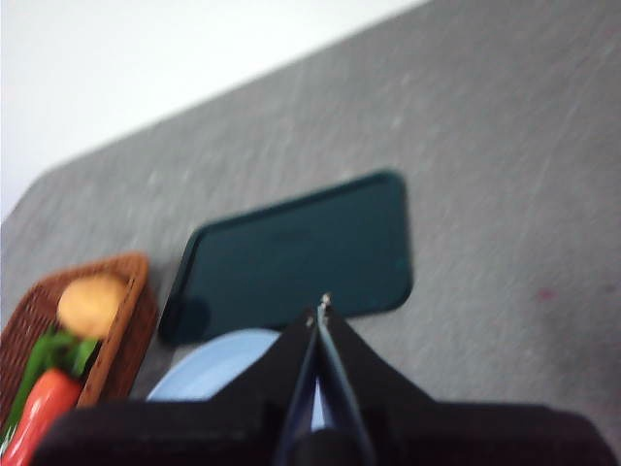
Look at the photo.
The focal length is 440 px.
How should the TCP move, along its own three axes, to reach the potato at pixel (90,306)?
22.1 cm left, 15.0 cm down, 26.7 cm forward

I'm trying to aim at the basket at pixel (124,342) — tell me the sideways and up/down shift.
18.0 cm left, 17.2 cm down

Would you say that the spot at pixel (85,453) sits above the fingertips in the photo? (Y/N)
N

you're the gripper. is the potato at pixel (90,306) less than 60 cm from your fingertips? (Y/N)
Y

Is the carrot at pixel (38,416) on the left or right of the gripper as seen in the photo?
Left

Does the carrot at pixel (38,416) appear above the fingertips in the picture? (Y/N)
N

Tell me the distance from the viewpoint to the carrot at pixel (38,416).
38.9 cm

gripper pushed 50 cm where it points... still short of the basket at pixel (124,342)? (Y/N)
N

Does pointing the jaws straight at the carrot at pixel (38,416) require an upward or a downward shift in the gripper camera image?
Down

